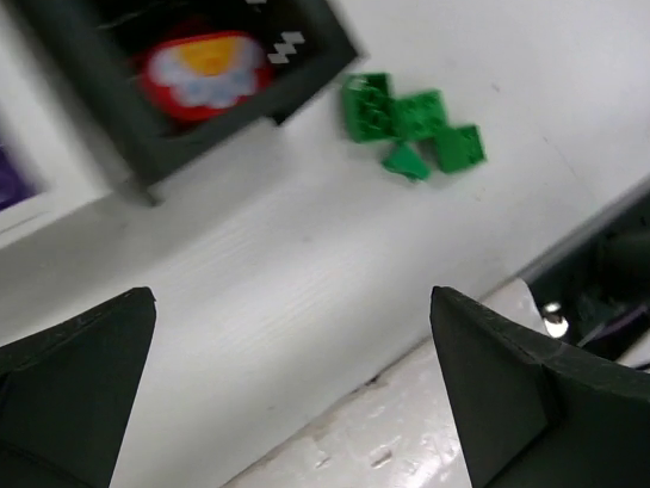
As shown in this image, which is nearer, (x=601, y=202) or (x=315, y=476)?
(x=315, y=476)

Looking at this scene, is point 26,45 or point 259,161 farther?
point 259,161

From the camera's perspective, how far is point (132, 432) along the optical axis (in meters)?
0.29

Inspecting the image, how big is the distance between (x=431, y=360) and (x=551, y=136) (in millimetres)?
220

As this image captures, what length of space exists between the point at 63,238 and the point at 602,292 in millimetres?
430

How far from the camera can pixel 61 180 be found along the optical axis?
6.30 inches

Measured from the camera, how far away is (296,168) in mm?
325

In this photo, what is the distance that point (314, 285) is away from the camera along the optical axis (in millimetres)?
330

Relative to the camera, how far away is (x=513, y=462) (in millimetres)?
92

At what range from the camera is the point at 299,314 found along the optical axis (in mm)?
327

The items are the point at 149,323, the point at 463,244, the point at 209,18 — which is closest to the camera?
the point at 149,323

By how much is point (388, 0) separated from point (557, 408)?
345 millimetres

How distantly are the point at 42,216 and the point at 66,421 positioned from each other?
0.291ft

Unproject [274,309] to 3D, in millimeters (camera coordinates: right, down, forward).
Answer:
(-35, 45, 320)

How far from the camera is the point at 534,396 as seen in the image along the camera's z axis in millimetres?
83

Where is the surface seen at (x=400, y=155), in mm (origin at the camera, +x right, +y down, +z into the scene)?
(53, -63, 337)

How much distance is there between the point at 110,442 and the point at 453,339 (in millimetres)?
94

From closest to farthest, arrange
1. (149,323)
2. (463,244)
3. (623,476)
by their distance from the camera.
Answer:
1. (623,476)
2. (149,323)
3. (463,244)

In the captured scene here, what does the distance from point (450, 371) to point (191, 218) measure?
0.703ft

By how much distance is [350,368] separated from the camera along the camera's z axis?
0.34m

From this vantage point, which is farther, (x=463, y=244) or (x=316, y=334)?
(x=463, y=244)

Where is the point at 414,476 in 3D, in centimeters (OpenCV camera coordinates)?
(6.8, 17.8, 35.6)

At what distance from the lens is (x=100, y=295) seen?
28.1 centimetres
